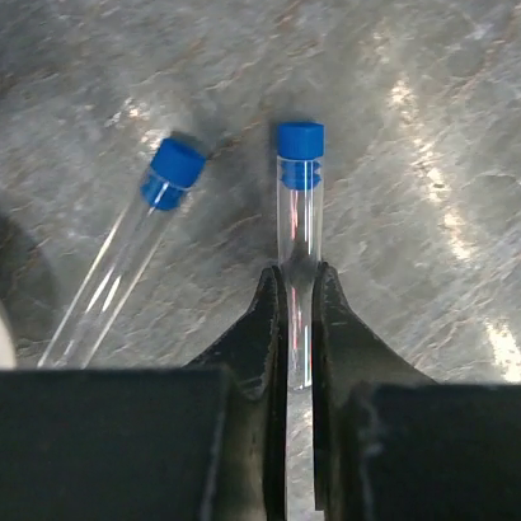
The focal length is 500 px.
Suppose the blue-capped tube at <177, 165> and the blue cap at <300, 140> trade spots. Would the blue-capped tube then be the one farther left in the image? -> no
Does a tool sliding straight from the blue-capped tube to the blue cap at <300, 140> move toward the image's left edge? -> no
